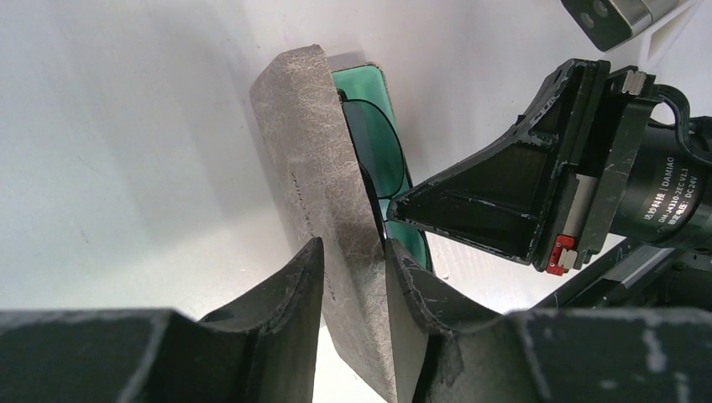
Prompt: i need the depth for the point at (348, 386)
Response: Close to 24.2 centimeters.

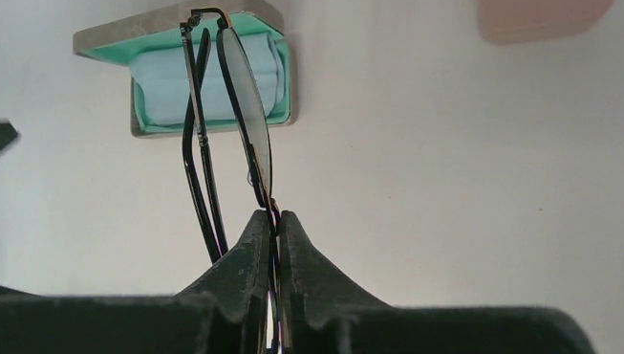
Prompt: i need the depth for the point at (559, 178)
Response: Close to 26.7 centimeters.

